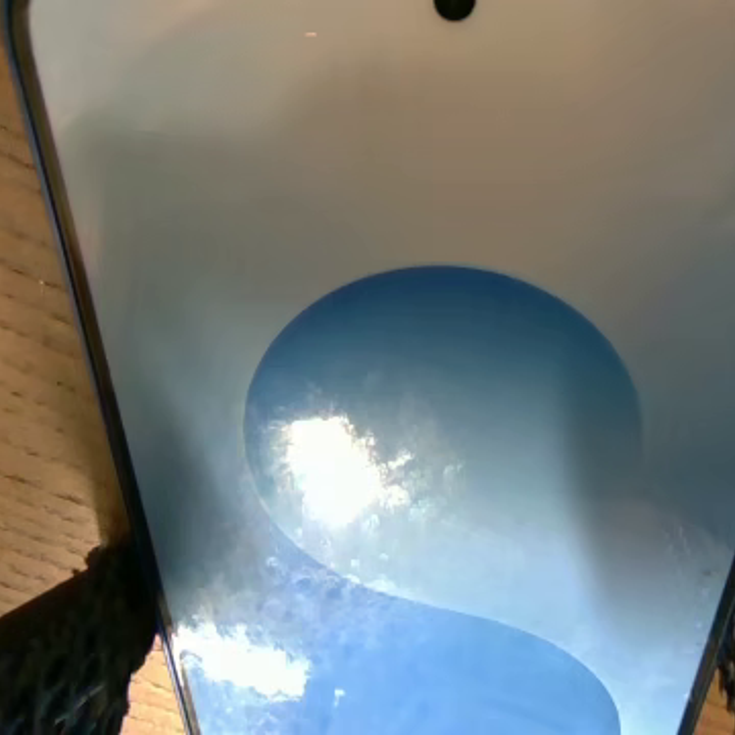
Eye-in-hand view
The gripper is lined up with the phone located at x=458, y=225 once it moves 0.3 cm right and 5.6 cm up.
